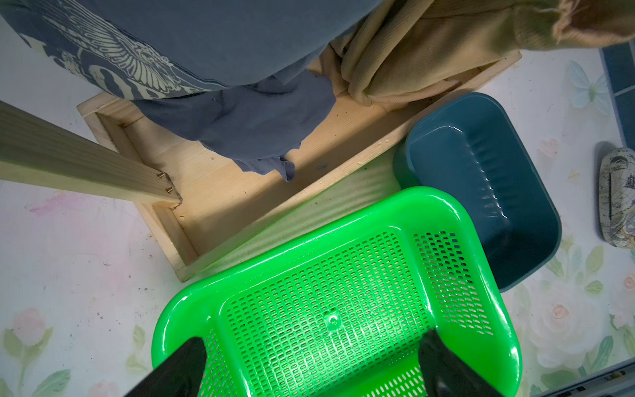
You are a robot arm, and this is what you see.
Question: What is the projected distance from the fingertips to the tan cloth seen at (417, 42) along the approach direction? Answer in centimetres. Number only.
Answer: 21.9

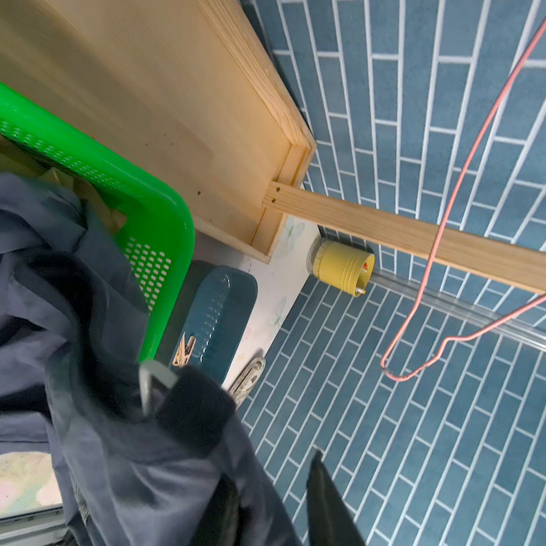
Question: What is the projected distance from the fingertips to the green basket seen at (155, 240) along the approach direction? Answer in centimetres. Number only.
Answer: 28.8

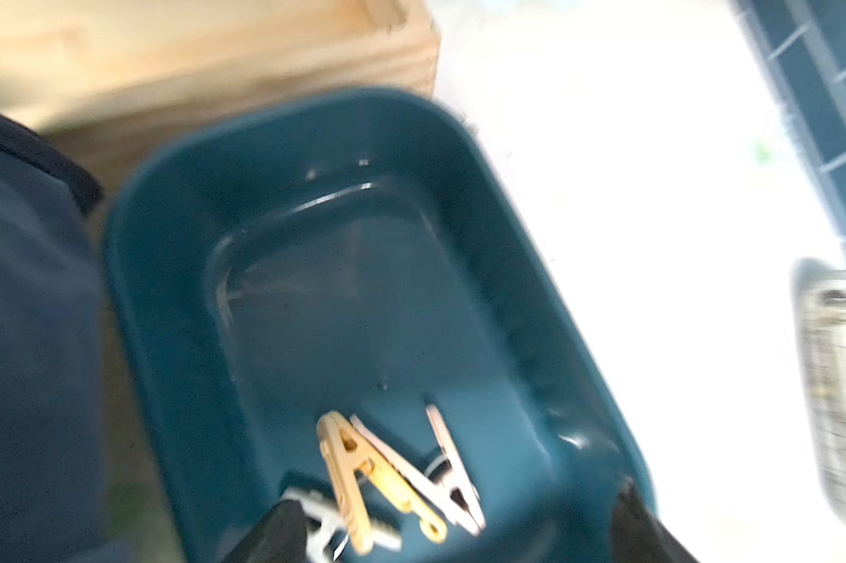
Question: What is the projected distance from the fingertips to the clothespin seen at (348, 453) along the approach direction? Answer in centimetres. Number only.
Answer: 8.0

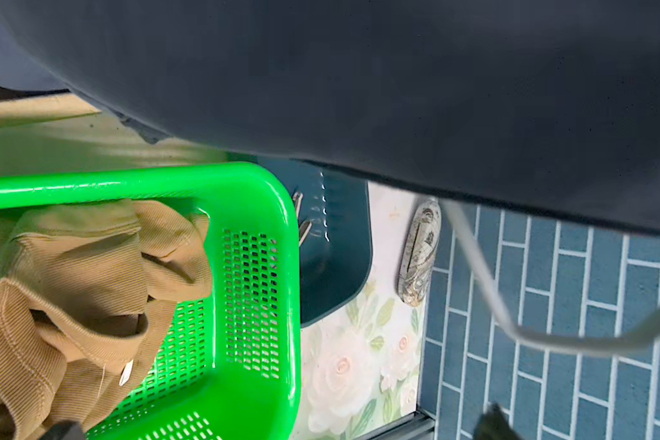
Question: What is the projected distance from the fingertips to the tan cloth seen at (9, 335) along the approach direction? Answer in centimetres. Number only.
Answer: 12.8

